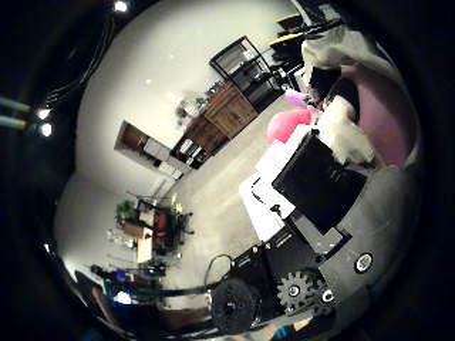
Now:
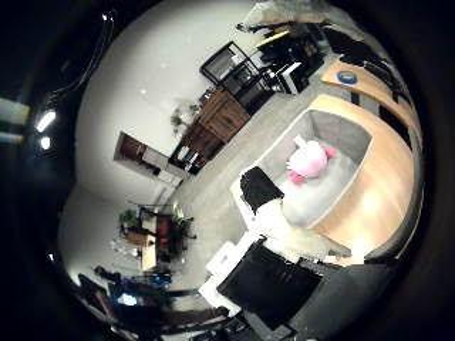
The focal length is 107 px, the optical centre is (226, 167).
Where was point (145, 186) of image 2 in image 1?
[145, 177]
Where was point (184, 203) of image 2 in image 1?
[183, 198]
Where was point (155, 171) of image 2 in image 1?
[156, 162]
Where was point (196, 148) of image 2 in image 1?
[200, 142]
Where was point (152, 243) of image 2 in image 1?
[149, 236]
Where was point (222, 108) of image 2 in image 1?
[229, 103]
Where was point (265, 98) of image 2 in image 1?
[274, 97]
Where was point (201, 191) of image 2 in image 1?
[201, 186]
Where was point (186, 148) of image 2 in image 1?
[190, 141]
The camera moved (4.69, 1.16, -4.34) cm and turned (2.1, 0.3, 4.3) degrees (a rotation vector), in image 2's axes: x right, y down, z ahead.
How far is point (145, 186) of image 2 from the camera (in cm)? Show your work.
In image 1: (145, 177)
Lens distortion: too large to triangulate
Depth by eye: about 279.4 cm
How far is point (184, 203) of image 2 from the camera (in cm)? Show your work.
In image 1: (183, 198)
Lens distortion: small
Corrected for the turn = (183, 198) rotated by (-2.1, -0.3, -4.3) degrees = (184, 206)
Shift in y = 206 - 203 = 3 px, too small to triangulate
Depth by eye: about 259.3 cm
